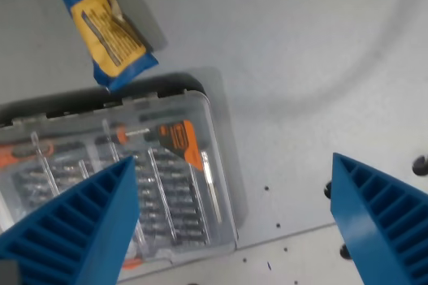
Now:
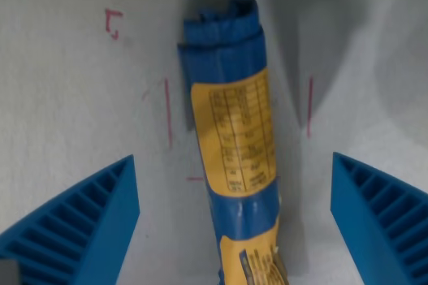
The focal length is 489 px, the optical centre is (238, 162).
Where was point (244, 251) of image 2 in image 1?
[83, 12]
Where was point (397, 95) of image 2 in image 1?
out of view
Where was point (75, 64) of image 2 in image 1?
out of view
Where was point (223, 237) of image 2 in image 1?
[71, 9]
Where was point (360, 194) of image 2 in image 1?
on the gripper
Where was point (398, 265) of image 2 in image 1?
on the gripper
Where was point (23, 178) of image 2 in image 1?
out of view
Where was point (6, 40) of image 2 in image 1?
out of view
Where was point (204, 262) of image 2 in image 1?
[88, 57]
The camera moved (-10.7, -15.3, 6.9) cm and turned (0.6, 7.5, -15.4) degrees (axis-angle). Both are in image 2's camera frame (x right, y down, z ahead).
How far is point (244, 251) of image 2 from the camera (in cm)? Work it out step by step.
In image 1: (83, 12)
Lens distortion: small
Corrected for the turn = (83, 12) rotated by (-0.6, -7.5, 15.4) degrees = (58, -35)
Shift in y = -35 - 251 = -286 px
Pixels from centre = -35 - 162 = -197 px
Depth = (focal length * move down - pixels from centre * move ahead) / shift = (489 * (-15.3) - (-197) * 6.9) / (-286) = (-7481.7 - (-1359.3)) / (-286) = -6122.4 / (-286) = 21.4 cm
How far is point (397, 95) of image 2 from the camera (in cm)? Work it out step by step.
In image 1: out of view, so can't triangulate
Depth by eye ~ 22.3 cm
